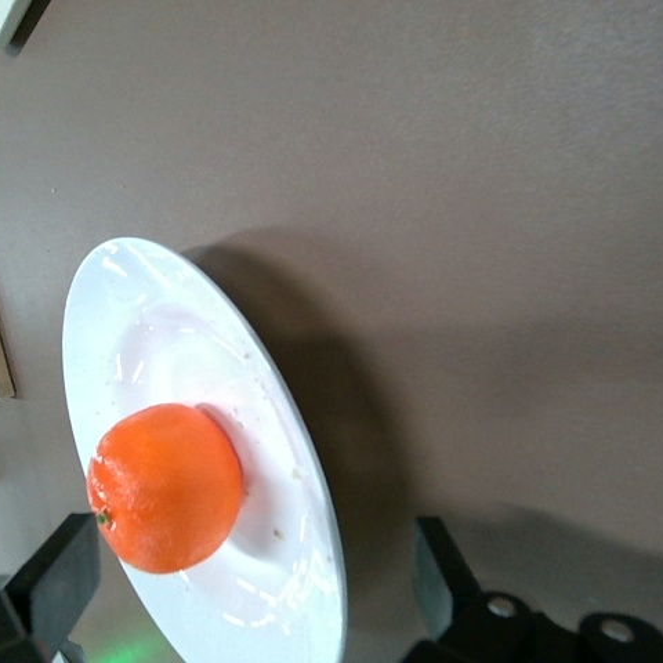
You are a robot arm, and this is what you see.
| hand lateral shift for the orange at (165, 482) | 4.2 centimeters left. |
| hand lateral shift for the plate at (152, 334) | 5.9 centimeters left. |
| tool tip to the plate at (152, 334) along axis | 10.8 centimeters. |
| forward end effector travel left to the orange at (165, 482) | 5.1 centimeters. |
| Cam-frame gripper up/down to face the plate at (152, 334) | Up. |
